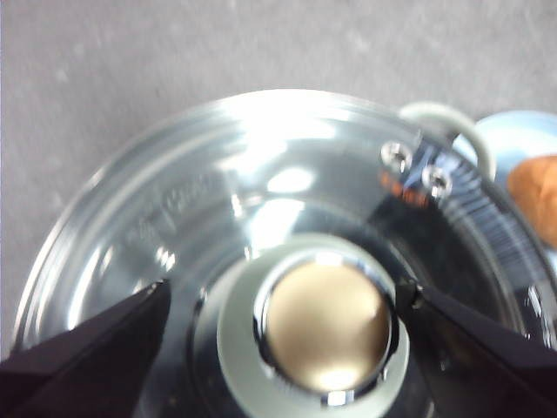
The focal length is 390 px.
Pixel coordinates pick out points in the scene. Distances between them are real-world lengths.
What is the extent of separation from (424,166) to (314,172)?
6.0cm

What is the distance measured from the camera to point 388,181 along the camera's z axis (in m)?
0.222

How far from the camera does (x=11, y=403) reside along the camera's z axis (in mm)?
67

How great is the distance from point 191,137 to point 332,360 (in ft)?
0.452

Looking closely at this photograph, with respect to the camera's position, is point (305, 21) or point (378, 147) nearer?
point (378, 147)

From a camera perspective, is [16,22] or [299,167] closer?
[299,167]

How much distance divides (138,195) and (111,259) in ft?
0.112

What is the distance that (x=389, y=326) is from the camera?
0.408 ft

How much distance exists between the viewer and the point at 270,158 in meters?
0.226

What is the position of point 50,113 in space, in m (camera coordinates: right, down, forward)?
(-0.214, -0.087, 0.362)

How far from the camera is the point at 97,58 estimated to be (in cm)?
38.7

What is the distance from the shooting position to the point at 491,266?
21.0 cm

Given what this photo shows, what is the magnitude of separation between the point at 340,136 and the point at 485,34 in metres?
0.324

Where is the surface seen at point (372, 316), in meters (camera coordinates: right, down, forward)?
(0.028, 0.034, 0.125)

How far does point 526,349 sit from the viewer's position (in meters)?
0.084

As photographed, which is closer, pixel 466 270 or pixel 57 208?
pixel 466 270

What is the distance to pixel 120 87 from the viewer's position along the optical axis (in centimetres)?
37.6

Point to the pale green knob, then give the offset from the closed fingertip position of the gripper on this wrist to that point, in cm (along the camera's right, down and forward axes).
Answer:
(326, 326), offset (1.3, 1.0, -0.9)
